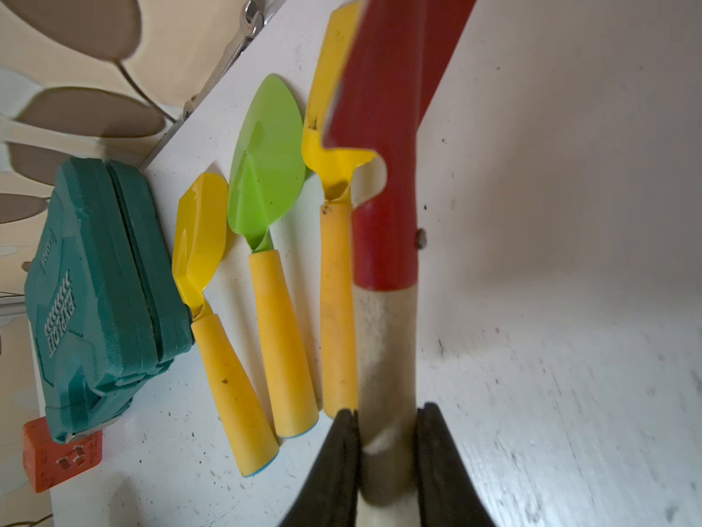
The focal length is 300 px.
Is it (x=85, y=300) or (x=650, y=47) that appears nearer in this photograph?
(x=650, y=47)

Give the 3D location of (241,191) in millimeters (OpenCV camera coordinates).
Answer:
(-63, -40, 181)

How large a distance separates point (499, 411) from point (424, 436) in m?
0.074

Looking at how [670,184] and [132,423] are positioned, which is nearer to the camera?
[670,184]

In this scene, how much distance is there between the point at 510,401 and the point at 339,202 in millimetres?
112

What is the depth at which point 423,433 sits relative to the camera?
2.89 inches

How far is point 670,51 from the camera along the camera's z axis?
0.086 meters

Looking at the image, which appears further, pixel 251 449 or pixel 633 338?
pixel 251 449

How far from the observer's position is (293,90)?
191mm

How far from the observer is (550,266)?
0.110 m

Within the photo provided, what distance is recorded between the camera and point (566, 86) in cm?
10.4

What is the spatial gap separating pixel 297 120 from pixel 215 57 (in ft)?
0.444

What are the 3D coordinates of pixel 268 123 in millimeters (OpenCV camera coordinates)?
(-47, -77, 178)

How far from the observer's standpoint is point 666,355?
91mm

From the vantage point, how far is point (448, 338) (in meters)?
0.137

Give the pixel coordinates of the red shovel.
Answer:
(384, 237)

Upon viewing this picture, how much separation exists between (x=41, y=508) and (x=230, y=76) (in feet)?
2.852

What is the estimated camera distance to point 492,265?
0.123m
